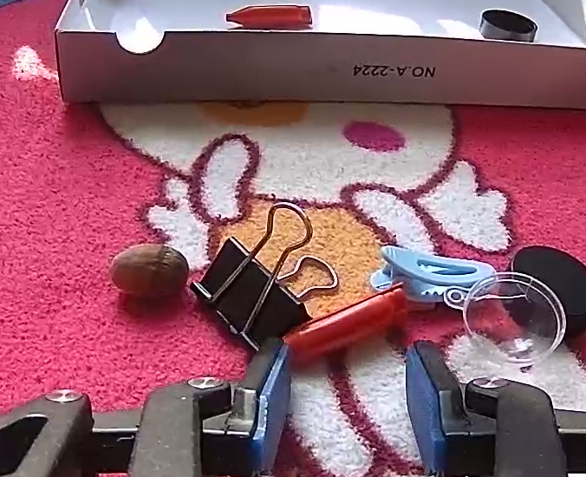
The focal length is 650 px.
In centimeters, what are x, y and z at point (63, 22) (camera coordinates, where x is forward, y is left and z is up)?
(26.2, 10.3, 9.3)

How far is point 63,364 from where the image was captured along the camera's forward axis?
17.4 centimetres

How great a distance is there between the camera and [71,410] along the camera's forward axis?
95 millimetres

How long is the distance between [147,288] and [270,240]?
47 millimetres

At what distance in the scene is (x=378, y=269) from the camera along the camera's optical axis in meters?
0.209

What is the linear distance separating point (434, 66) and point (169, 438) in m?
0.227

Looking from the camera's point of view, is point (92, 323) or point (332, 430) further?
point (92, 323)

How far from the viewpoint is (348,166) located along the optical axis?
0.251 meters

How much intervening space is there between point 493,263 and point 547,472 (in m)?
0.147

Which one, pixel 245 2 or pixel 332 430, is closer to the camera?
pixel 332 430

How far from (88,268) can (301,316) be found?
0.074m

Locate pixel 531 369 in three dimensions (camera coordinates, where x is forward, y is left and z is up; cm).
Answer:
(18.0, -7.0, -4.0)

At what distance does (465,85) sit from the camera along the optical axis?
0.925ft

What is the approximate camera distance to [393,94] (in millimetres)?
282

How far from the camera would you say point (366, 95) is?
0.282 meters

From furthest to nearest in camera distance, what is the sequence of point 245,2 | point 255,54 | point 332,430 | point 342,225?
point 245,2 → point 255,54 → point 342,225 → point 332,430

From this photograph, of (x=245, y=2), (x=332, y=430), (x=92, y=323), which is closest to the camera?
(x=332, y=430)

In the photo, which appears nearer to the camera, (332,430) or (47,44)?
(332,430)

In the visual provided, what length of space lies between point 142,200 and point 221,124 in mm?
56

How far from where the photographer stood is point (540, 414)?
91 mm

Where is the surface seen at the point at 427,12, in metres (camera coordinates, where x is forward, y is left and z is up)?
(0.368, -0.080, 0.136)

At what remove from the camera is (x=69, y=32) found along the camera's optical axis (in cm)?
24.8

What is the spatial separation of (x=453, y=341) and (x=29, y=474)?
139mm
